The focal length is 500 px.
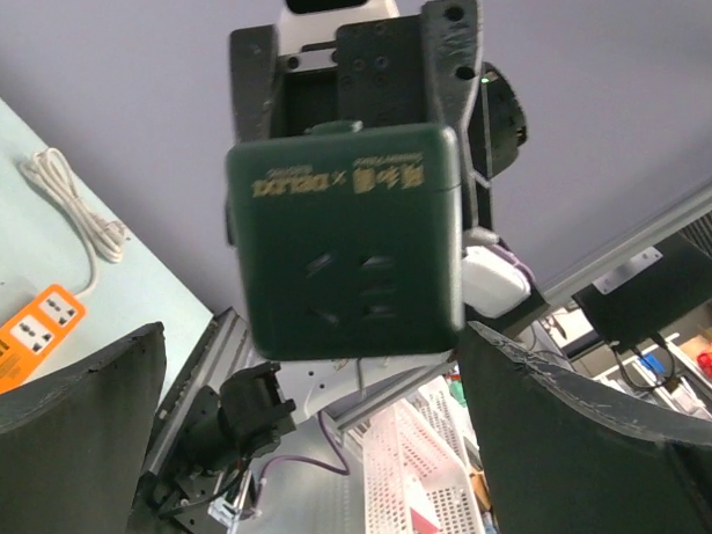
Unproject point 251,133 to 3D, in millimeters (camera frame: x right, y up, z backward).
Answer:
(-38, 48, -178)

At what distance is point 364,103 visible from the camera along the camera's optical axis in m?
0.217

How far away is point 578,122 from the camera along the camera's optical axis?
74.5cm

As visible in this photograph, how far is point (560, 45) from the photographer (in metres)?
0.705

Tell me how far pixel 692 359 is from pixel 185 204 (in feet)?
14.048

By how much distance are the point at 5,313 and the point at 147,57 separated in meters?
0.418

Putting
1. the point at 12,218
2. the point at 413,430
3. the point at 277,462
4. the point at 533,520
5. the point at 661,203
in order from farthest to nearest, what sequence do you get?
the point at 413,430
the point at 661,203
the point at 277,462
the point at 12,218
the point at 533,520

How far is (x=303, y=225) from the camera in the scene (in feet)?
0.394

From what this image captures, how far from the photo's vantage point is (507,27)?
27.33 inches

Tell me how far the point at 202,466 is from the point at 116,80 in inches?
21.97

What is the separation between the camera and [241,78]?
8.04 inches

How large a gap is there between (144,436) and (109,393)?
0.028 meters

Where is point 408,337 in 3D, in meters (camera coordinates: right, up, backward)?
(0.013, -0.018, -0.129)

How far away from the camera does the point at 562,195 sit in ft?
2.582

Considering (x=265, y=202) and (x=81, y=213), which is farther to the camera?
(x=81, y=213)

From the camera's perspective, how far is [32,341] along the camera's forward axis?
0.453 m

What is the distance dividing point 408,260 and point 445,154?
0.026 metres

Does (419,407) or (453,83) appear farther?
(419,407)

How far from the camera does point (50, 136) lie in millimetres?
736

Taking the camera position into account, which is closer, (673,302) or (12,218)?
(12,218)

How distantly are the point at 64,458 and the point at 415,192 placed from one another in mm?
90

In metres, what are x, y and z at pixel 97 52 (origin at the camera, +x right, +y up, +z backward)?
(-0.377, 0.313, -0.695)

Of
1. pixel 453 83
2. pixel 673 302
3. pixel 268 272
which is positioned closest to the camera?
pixel 268 272
